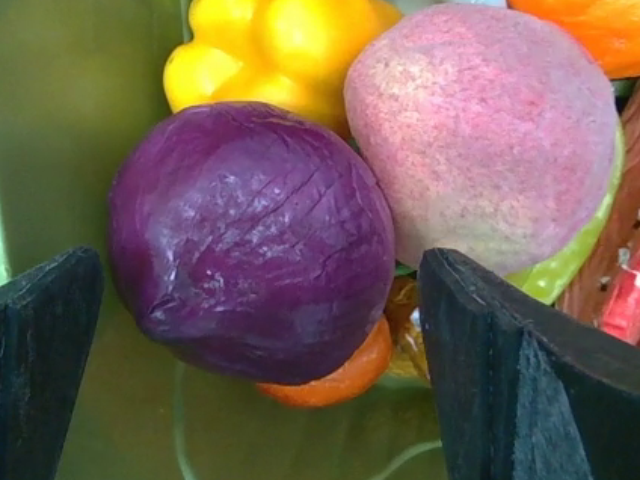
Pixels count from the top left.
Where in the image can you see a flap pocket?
flap pocket not found
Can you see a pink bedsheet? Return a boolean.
false
